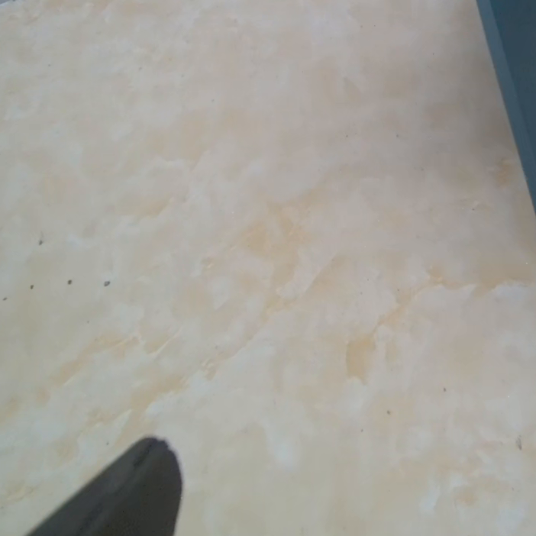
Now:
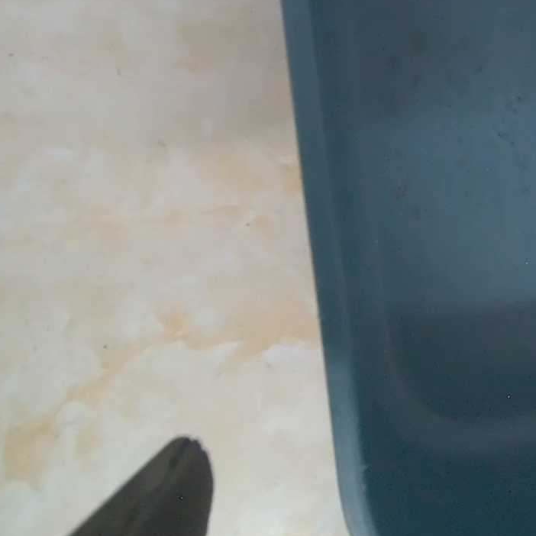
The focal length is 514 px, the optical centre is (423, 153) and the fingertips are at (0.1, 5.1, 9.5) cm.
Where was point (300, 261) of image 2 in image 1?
[509, 227]
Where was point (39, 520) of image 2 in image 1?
[365, 404]
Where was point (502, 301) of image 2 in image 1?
out of view
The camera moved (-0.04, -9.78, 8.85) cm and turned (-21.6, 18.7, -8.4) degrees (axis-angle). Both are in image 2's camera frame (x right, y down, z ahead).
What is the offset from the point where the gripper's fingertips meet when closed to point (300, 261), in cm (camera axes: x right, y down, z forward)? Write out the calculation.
Same point in image 1: (509, 227)
Lens distortion: small
With the camera's turn undone = (509, 227) rotated by (21.6, -18.7, 8.4) degrees = (341, 29)
Shift in y = 29 - 261 = -232 px
Pixels from centre = 29 - 153 = -124 px
Depth = (focal length × move down - pixels from centre × move ahead) / shift = (514 × (-9.78) - (-124) × 8.85) / (-232) = (-5026.92 - (-1097.4)) / (-232) = -3929.52 / (-232) = 16.9 cm
Right of the camera ≈ -4.0 cm
Down from the camera ≈ 3.3 cm
Offset = (right, down, depth) - fingertips = (-4.0, 3.3, 16.9) - (0.1, 5.1, 9.5) = (-4.1, -1.8, 7.4) cm
Would the fingertips close on that exact spot? no
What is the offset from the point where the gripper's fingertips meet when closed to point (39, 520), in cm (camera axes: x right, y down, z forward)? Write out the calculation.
Same point in image 1: (365, 404)
Lens distortion: small
With the camera's turn undone = (365, 404) rotated by (21.6, -18.7, 8.4) degrees = (173, 182)
Shift in y = 182 - 520 = -338 px
Pixels from centre = 182 - 153 = 29 px
Depth = (focal length × move down - pixels from centre × move ahead) / shift = (514 × (-9.78) - 29 × 8.85) / (-338) = (-5026.92 - 256.65) / (-338) = -5283.57 / (-338) = 15.6 cm
Right of the camera ≈ -11.7 cm
Down from the camera ≈ 10.3 cm
Offset = (right, down, depth) - fingertips = (-11.7, 10.3, 15.6) - (0.1, 5.1, 9.5) = (-11.8, 5.2, 6.1) cm
Would the fingertips close on that exact spot? no
